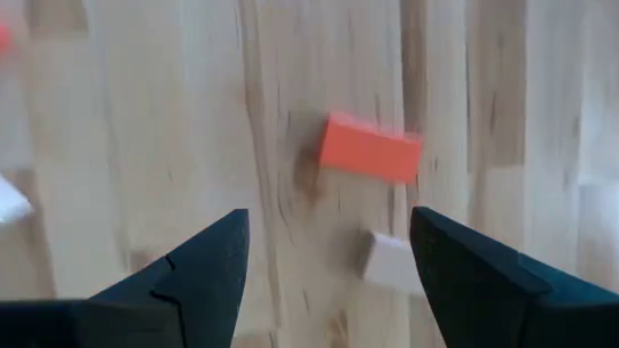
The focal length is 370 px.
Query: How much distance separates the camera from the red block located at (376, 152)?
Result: 224mm
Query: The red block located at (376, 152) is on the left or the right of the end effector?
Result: right
